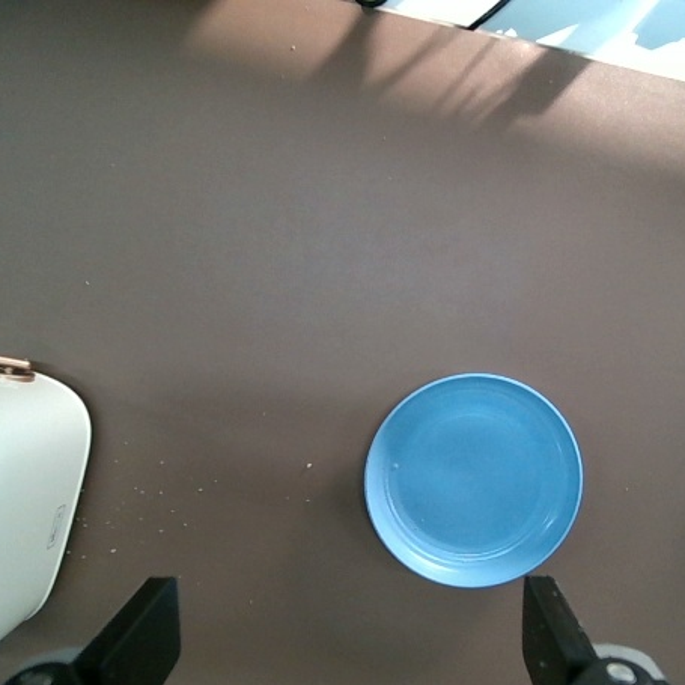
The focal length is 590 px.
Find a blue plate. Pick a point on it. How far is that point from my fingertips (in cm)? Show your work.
Where the fingertips would meet: pixel (353, 587), depth ≈ 16.4 cm
Blue plate: pixel (473, 467), depth ≈ 54.8 cm
Forward = object depth - fingertip depth = 54.8 - 16.4 = 38.4 cm
Right of the fingertips ≈ 8.8 cm
Down from the fingertips ≈ 3.2 cm
Distance = sqrt(forward^2 + right^2 + down^2) = sqrt(38.4^2 + 8.8^2 + 3.2^2) = 39.5 cm
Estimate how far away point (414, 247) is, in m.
0.54
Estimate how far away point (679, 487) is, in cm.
56.7
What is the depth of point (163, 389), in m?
0.53
